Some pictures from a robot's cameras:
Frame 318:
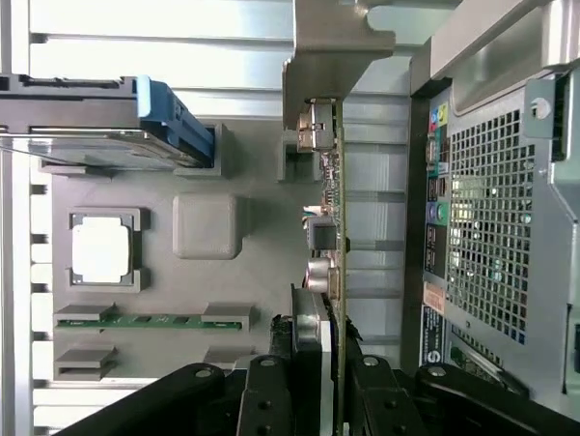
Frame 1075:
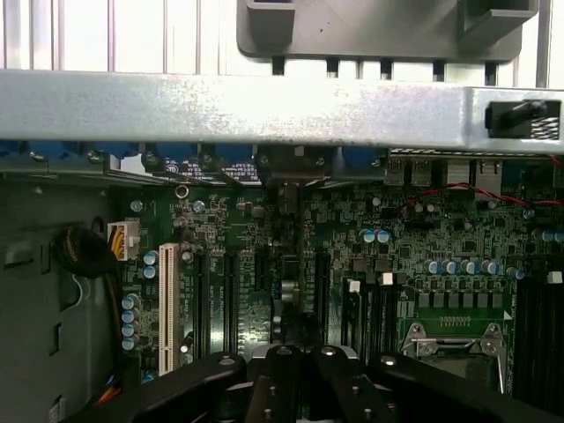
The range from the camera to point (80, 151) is 12 cm.
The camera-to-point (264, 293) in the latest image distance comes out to 24 cm.
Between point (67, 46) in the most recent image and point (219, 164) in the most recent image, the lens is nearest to point (219, 164) in the most recent image.
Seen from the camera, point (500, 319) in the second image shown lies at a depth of 24 cm.
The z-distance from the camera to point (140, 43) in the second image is 25 cm.
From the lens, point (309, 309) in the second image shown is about 24 cm away.
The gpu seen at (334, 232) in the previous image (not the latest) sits 14 cm from the camera.
